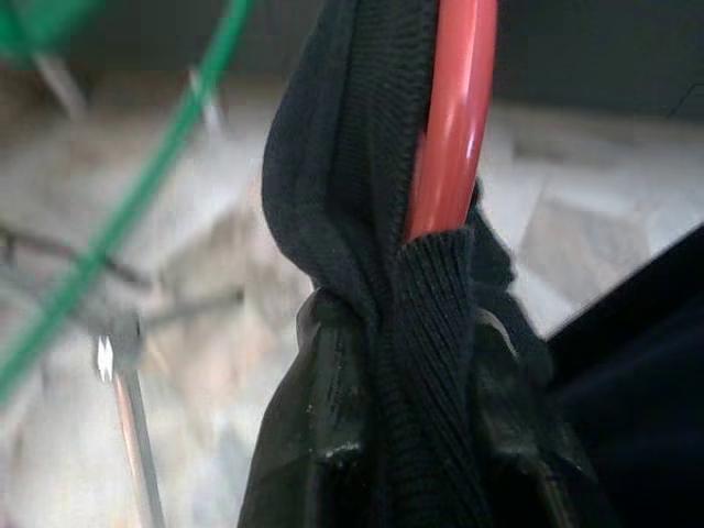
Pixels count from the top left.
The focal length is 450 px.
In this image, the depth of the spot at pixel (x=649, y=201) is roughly 1.018 m.
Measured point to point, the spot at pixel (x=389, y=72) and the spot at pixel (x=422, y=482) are 0.067 m apart.
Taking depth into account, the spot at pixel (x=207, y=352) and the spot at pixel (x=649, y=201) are 1.021 m apart.
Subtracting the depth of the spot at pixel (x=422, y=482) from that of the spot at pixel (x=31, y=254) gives 0.885 m.
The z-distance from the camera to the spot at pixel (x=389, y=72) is 0.080 m.
